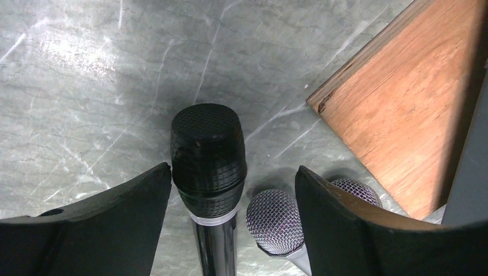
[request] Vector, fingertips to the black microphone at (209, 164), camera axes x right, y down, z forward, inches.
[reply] (-0.5, -0.2, -0.8)
